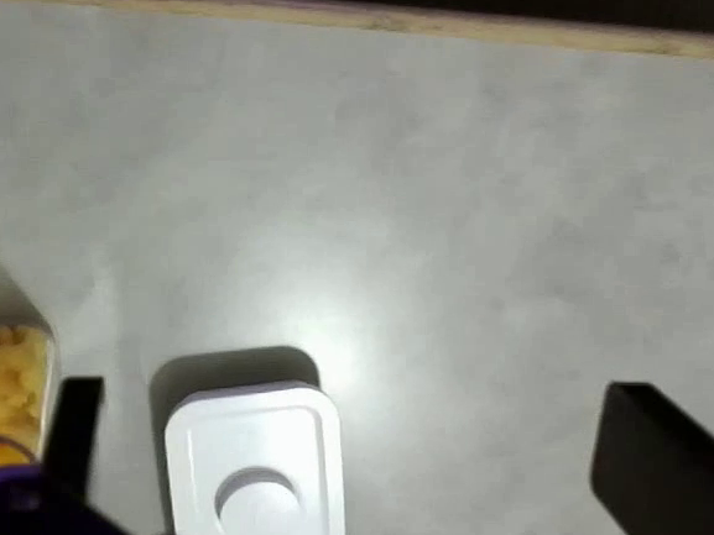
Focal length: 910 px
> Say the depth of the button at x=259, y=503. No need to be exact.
About 22 in.
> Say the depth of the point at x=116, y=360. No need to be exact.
About 21 in.
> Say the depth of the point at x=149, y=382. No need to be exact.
About 21 in.
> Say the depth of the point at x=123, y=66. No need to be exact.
About 19 in.
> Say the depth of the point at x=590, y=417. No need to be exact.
About 24 in.
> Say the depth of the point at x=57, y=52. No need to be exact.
About 18 in.
